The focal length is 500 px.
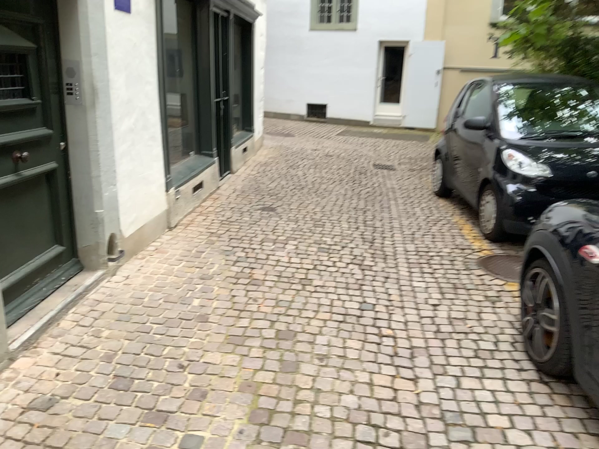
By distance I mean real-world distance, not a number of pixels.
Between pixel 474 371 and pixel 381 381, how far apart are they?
20.6 inches

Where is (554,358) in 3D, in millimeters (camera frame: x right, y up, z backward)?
(1381, -707, -2660)

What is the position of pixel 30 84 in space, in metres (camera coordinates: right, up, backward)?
(-1.43, 0.76, -2.71)

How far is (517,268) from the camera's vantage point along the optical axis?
4.08m

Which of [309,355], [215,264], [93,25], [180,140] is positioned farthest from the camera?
[180,140]

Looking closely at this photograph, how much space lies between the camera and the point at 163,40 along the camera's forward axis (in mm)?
3979

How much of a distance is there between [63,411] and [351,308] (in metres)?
1.80

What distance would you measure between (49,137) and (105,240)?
818 mm

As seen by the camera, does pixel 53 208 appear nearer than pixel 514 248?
Yes

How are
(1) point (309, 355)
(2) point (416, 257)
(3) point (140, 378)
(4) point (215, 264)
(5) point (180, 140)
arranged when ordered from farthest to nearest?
(5) point (180, 140), (2) point (416, 257), (4) point (215, 264), (1) point (309, 355), (3) point (140, 378)

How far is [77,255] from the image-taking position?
10.8 feet

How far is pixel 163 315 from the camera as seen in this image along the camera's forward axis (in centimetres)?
306

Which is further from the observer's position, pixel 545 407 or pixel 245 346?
pixel 245 346

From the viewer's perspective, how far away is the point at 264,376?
8.27ft

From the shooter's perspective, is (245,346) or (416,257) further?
(416,257)

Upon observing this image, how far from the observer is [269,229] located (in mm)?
4801

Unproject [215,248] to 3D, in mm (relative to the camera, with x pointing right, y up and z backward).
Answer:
(-667, -195, -4215)

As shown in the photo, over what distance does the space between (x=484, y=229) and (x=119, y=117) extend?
11.4 ft

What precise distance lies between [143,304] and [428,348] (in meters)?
1.77

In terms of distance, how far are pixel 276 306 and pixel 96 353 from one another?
113 cm

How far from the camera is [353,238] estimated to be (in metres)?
4.70

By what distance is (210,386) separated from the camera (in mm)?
2426

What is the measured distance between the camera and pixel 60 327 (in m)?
2.80
